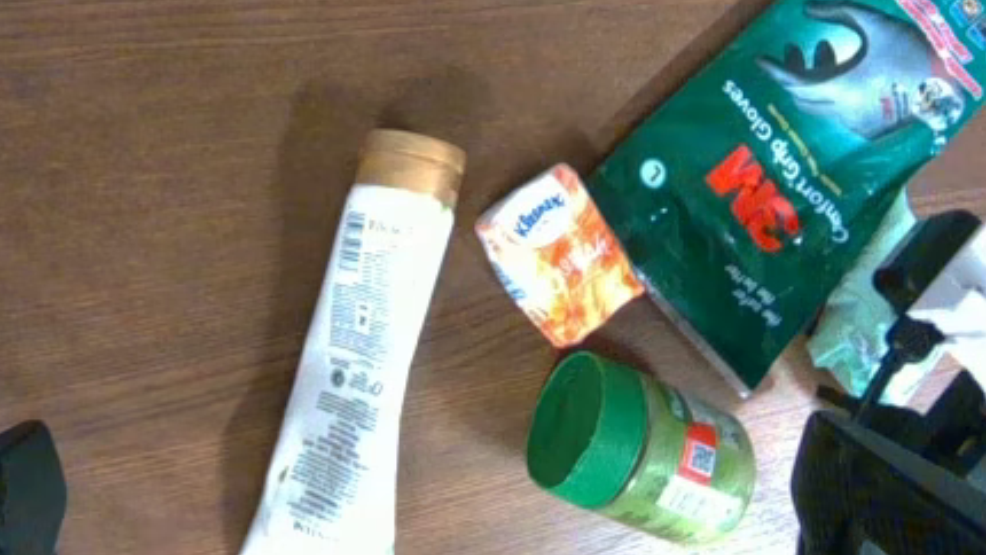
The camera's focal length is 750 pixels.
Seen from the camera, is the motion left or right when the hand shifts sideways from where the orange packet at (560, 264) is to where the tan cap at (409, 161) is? left
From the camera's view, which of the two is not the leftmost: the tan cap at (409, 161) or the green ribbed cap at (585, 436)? the green ribbed cap
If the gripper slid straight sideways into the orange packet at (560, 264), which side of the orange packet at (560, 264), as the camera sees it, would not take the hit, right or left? right
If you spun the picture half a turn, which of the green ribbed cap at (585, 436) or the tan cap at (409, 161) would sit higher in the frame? the green ribbed cap
